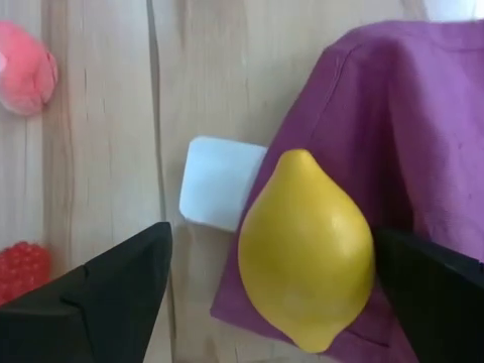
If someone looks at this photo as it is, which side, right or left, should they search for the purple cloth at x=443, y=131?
Right.
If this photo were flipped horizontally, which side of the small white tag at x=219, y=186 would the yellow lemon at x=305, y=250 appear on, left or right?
Left.
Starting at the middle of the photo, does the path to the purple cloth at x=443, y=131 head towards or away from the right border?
Towards.
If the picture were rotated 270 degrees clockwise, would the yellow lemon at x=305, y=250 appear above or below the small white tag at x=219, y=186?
Above.
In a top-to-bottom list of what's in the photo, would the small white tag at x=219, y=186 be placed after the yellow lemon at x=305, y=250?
No.
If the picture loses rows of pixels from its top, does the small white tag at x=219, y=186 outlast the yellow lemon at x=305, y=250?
No.
